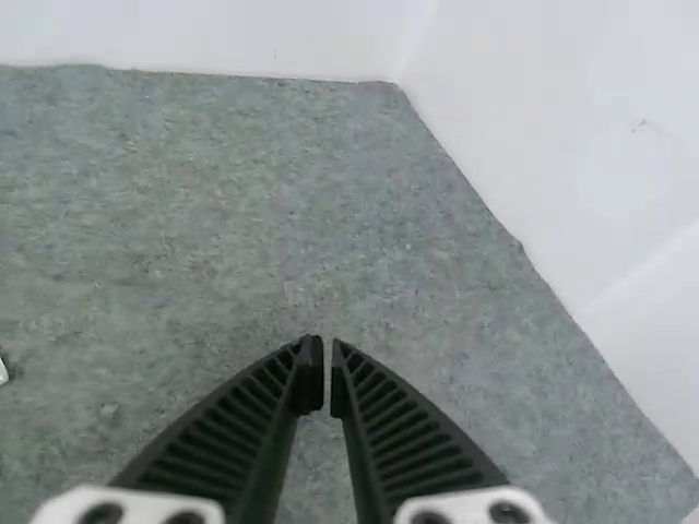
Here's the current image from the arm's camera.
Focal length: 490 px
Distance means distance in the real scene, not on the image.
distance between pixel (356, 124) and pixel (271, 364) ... 53.1 cm
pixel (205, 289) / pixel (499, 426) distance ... 26.8 cm
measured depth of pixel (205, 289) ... 38.8 cm
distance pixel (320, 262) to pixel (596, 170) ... 29.5 cm
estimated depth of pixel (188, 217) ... 42.5 cm
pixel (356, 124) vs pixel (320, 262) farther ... pixel (356, 124)
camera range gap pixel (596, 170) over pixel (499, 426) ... 8.4 cm
